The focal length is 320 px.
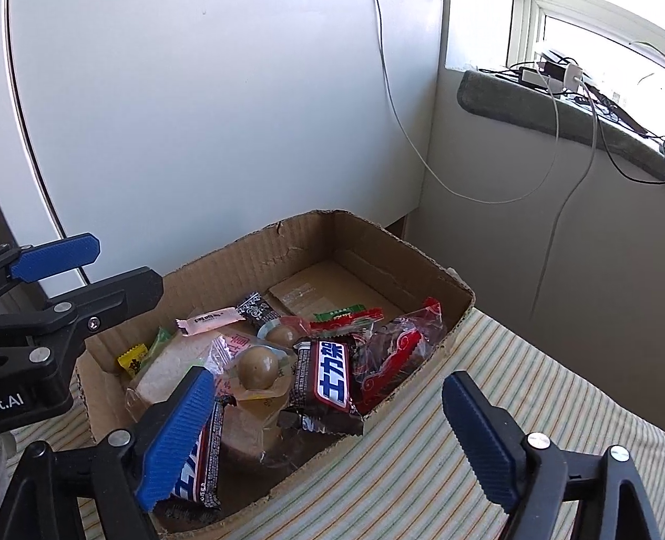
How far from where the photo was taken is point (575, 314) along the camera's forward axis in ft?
1.620

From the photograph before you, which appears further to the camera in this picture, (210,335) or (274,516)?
(210,335)

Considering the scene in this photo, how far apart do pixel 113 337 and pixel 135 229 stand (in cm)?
10.8

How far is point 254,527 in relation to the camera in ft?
0.478

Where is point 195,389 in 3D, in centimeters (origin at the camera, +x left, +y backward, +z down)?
(4.5, -9.5, 3.9)

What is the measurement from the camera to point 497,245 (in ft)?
1.896

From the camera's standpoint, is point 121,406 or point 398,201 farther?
point 398,201

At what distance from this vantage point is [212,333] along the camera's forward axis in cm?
21.9

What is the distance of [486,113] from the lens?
480 millimetres

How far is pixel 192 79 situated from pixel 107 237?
161mm

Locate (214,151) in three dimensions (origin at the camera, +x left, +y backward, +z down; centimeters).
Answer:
(11.6, -29.2, -11.9)

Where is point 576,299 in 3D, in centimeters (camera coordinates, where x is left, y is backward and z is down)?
(-46.1, -48.4, 4.9)

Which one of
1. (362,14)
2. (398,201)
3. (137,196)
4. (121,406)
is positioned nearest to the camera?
(121,406)

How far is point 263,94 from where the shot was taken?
0.298m

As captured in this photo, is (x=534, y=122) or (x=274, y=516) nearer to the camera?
(x=274, y=516)

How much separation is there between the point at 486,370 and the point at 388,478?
0.396ft

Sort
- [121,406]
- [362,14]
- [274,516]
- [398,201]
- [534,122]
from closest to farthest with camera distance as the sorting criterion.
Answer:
[274,516] → [121,406] → [362,14] → [534,122] → [398,201]

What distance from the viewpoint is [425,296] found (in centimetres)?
26.3

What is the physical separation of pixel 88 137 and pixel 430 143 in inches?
22.85

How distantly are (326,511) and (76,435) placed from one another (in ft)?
0.659

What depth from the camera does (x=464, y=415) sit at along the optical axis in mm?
88

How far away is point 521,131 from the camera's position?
44.9 cm

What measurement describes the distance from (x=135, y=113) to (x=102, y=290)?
196 millimetres
